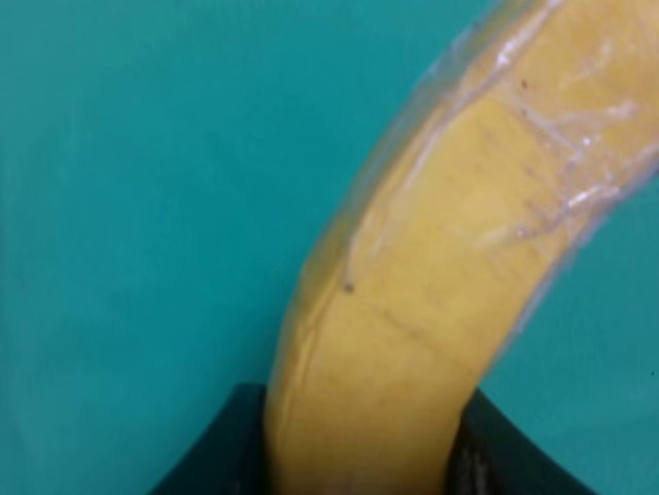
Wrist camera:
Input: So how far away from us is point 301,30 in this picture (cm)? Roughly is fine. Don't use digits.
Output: Twenty-five centimetres
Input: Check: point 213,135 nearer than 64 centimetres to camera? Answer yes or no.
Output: Yes
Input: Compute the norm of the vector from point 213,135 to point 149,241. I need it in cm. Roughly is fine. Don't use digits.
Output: Five centimetres
